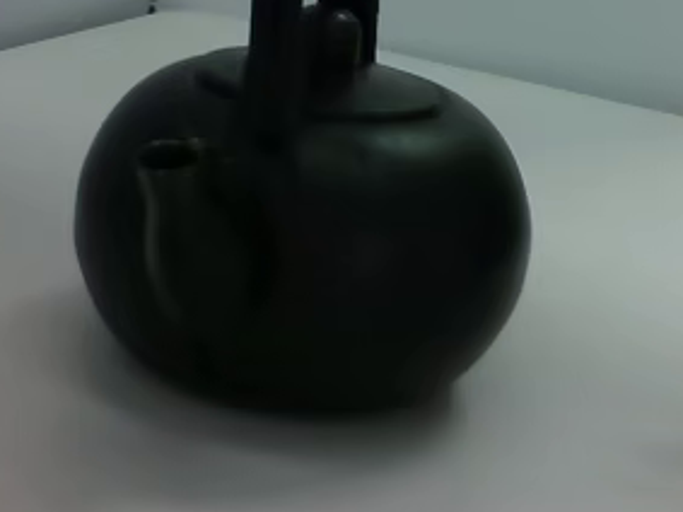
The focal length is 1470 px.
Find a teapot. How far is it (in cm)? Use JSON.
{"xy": [300, 230], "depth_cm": 37.6}
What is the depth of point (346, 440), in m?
0.401
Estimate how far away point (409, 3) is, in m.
0.886
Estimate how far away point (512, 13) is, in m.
0.863
